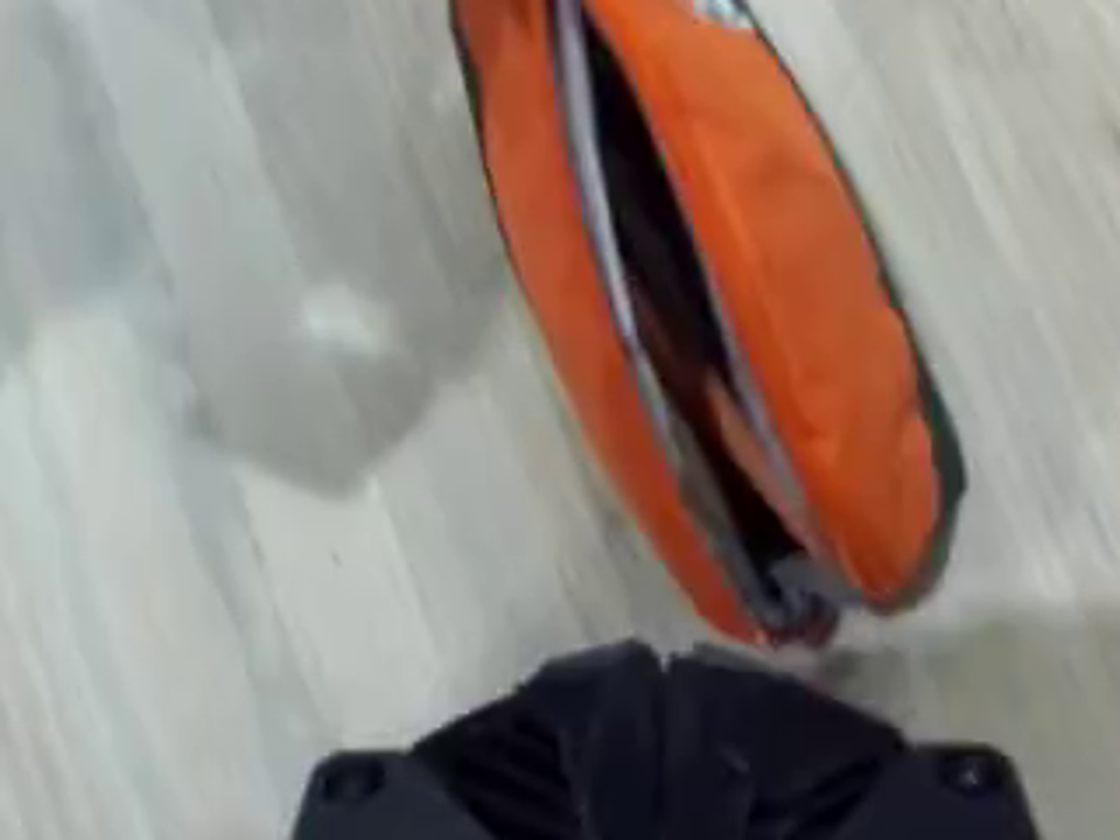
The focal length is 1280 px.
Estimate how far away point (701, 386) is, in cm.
31.7
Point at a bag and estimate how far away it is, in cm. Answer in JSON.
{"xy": [680, 215], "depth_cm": 29.9}
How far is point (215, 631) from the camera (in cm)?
41.6
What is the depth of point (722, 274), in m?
0.279
